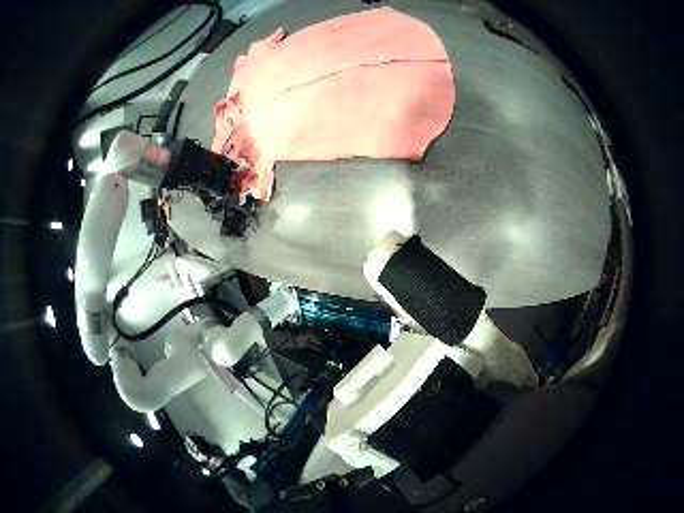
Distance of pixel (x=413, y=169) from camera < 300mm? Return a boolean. True
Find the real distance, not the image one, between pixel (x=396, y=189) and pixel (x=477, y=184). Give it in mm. They're about 134mm apart.
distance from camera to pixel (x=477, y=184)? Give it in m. Looks like 0.185m.
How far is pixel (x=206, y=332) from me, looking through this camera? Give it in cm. About 32.8cm from the camera.
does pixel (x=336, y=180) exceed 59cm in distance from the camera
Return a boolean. False
